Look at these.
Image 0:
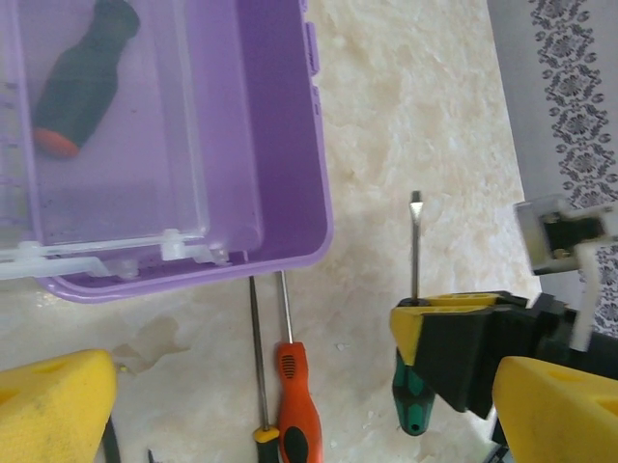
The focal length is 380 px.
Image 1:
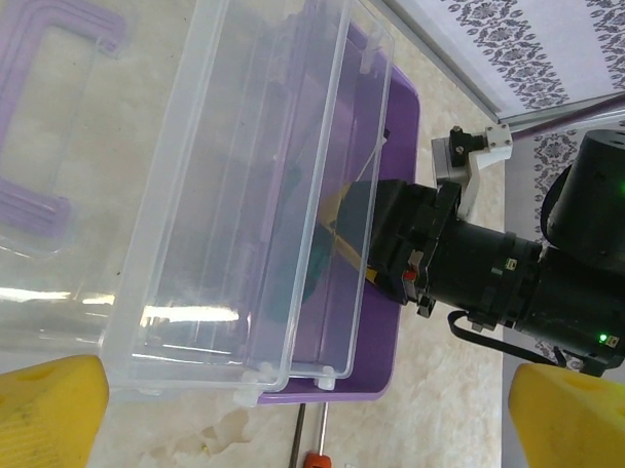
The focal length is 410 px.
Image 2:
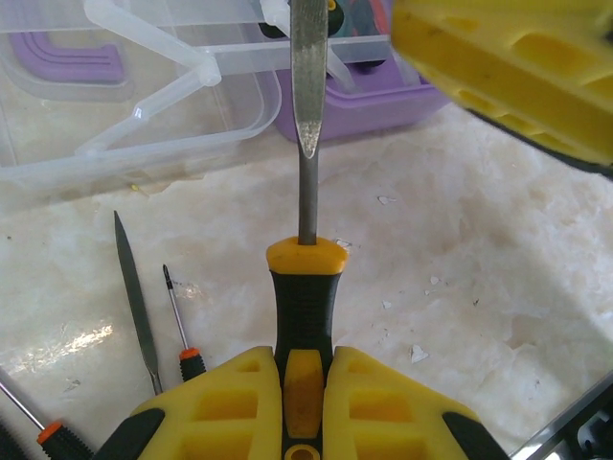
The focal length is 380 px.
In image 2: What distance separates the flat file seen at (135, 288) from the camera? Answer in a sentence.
The camera sees the flat file seen at (135, 288) at a depth of 8.3 in.
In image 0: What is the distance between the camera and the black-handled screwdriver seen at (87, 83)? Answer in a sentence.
From the lens, the black-handled screwdriver seen at (87, 83) is about 8.7 in away.
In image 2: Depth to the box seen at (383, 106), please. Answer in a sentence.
The box seen at (383, 106) has a depth from the camera of 8.8 in.
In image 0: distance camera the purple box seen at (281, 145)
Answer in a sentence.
The distance from the camera to the purple box seen at (281, 145) is 10.4 in.
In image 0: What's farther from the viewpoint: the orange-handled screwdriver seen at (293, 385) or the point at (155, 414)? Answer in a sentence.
Of the orange-handled screwdriver seen at (293, 385) and the point at (155, 414), the more remote from the camera is the orange-handled screwdriver seen at (293, 385).
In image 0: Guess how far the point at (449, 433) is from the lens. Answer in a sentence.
From where the picture was taken, the point at (449, 433) is about 16.2 in away.
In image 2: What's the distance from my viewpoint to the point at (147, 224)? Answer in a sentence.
The camera is separated from the point at (147, 224) by 8.7 in.
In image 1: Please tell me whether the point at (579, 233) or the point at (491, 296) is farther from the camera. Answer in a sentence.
Seen from the camera, of the point at (579, 233) and the point at (491, 296) the further one is the point at (491, 296).
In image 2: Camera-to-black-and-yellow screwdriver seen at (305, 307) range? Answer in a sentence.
The black-and-yellow screwdriver seen at (305, 307) lies at roughly 3.1 in from the camera.
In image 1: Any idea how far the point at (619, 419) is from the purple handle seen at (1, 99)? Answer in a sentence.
The straight-line distance between the point at (619, 419) and the purple handle seen at (1, 99) is 10.3 in.
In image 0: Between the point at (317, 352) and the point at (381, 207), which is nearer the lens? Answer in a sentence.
Of the point at (381, 207) and the point at (317, 352), the camera is closer to the point at (317, 352).
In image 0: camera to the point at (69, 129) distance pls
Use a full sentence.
The camera's distance to the point at (69, 129) comes out to 8.3 in.
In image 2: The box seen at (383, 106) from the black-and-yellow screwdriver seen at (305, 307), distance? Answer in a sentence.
The straight-line distance between the box seen at (383, 106) and the black-and-yellow screwdriver seen at (305, 307) is 7.0 in.
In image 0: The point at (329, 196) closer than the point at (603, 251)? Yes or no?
Yes
